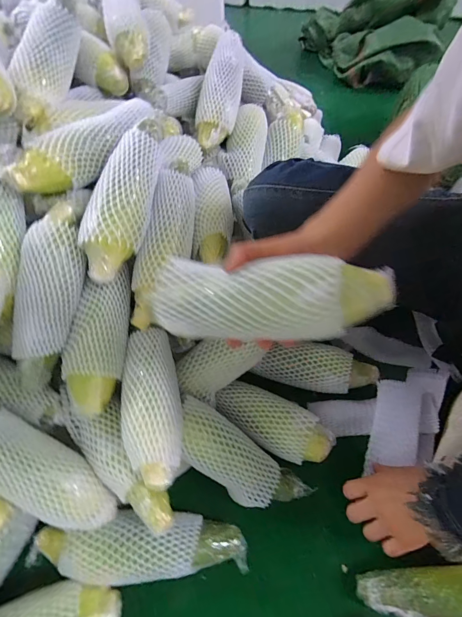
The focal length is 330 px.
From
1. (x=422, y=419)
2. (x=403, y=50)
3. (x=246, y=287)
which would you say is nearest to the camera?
(x=246, y=287)

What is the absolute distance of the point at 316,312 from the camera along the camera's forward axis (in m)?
0.267

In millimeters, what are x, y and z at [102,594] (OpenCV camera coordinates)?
(-152, 339, 388)

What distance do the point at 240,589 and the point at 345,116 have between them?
127.8 centimetres

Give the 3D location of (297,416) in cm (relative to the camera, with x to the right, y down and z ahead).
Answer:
(9.4, 15.3, 46.4)

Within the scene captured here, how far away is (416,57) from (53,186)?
1318mm

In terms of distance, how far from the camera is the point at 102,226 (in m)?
0.407

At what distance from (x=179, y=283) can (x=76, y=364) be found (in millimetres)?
183

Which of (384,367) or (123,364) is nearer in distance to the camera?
(123,364)

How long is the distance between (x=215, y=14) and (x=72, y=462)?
1582mm

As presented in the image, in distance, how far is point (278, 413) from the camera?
46.7 centimetres

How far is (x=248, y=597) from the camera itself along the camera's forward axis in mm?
414

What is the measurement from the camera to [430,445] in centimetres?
48.8

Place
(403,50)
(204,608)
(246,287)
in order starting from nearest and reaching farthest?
(246,287)
(204,608)
(403,50)

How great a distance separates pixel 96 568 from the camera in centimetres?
38.3

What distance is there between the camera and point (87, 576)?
385mm

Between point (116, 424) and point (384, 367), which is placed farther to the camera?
point (384, 367)

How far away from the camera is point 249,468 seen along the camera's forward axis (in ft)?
1.392

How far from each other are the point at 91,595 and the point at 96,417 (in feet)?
0.657

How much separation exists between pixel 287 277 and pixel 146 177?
0.275 metres

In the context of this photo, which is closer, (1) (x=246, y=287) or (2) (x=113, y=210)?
(1) (x=246, y=287)

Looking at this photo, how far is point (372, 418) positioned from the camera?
514 millimetres

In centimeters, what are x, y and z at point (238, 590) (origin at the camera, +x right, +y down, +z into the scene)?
(1.0, 35.9, 41.8)
